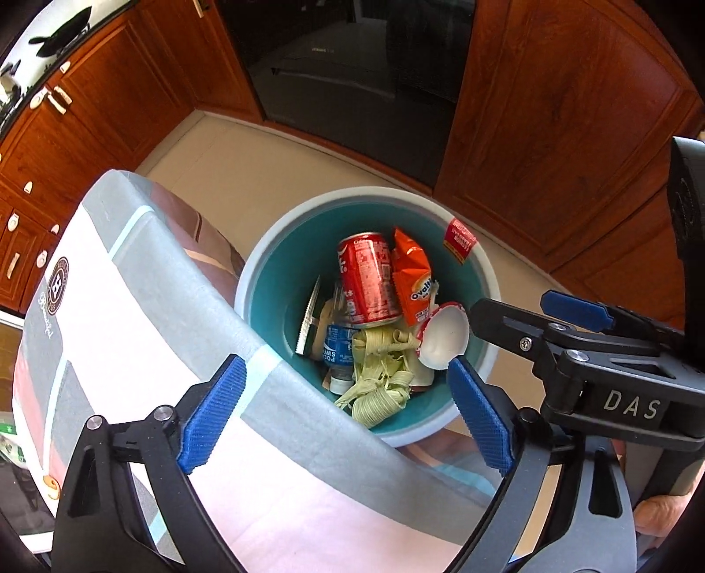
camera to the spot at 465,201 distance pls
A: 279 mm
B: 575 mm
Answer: B
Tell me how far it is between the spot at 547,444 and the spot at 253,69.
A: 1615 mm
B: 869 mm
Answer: B
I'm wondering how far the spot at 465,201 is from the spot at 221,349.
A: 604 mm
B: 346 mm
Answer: A
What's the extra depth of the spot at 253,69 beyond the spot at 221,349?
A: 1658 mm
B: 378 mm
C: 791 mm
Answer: B
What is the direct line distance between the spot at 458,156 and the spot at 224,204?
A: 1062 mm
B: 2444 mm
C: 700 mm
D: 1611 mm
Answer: C
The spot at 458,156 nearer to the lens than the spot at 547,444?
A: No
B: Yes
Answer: A
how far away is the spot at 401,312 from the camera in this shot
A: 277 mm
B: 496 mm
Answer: A
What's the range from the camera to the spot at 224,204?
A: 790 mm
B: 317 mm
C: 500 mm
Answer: A
